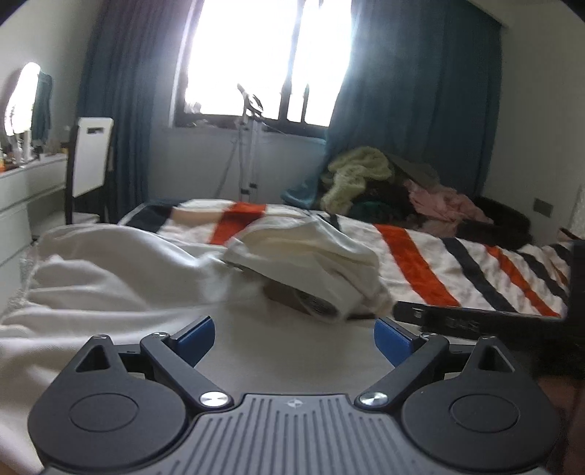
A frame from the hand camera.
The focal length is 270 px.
| farther of the spot at pixel (438, 131) and the flat cream cotton garment at (285, 351) | The spot at pixel (438, 131). |
| the spot at pixel (270, 115) depth estimate | 168.9 cm. |
| farther target (the spot at pixel (219, 258), the spot at pixel (336, 375)) | The spot at pixel (219, 258). |
| the spot at pixel (218, 157) camera distance | 162.3 cm. |
| nearer to lens (the spot at pixel (157, 449) / the spot at pixel (228, 135)) | The spot at pixel (157, 449). |
